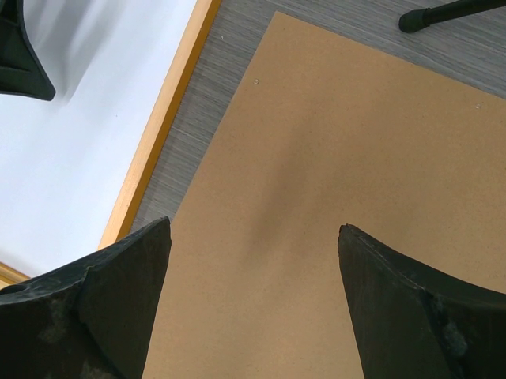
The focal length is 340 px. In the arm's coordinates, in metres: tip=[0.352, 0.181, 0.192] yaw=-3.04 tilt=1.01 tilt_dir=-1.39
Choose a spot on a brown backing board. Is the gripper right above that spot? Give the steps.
Brown backing board: at (361, 142)
Where the gripper would land: (279, 231)
Error right in the picture ≈ 0.078 m
Error up in the picture ≈ 0.082 m
Picture right, in the arm's axes = (cos(yaw), sin(yaw)) = (cos(-3.04), sin(-3.04)) = (-0.995, -0.101)
Picture up, in the arm's axes = (-sin(yaw), cos(yaw)) = (0.101, -0.995)
Move = error right · picture right + error up · picture up = 0.078 · (-0.995, -0.101) + 0.082 · (0.101, -0.995) = (-0.069, -0.089) m
Goal = tip + move = (0.352, 0.181) + (-0.069, -0.089) = (0.283, 0.092) m
Length of the move = √((-0.069)² + (-0.089)²) = 0.113 m
Lined up (within 0.02 m)? 0.113 ≥ 0.02, so no
